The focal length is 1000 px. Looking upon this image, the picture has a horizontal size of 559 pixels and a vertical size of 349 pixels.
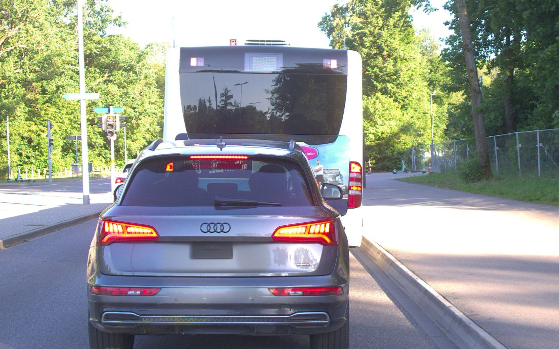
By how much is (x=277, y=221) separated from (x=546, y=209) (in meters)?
17.2

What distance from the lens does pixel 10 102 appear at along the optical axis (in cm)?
6828

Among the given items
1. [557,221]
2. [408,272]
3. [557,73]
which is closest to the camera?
[408,272]

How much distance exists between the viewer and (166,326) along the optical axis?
21.3 feet

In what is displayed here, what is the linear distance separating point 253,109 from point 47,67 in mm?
58209

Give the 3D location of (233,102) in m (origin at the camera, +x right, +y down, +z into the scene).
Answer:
(-0.54, -0.84, 12.34)

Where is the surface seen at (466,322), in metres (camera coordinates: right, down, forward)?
(1.57, 1.25, 8.28)

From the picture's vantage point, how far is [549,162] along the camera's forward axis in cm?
3710

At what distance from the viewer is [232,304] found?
650cm

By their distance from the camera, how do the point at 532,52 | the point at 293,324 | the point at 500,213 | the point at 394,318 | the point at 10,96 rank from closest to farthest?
the point at 293,324
the point at 394,318
the point at 500,213
the point at 532,52
the point at 10,96

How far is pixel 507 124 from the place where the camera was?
5117cm

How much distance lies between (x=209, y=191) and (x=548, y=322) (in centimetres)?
321

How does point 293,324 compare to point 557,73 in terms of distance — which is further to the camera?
point 557,73

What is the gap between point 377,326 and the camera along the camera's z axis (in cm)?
911

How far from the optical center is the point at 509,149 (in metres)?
44.0

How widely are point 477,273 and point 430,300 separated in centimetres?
159

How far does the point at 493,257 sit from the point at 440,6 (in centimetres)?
3208

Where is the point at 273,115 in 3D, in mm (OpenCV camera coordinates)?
(-47, -678, 12332)

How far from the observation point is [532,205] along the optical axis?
24.4 metres

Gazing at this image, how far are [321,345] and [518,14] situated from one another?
125 feet

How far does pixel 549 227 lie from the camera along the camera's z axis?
687 inches

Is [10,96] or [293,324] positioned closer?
[293,324]

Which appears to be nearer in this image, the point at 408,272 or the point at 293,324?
the point at 293,324
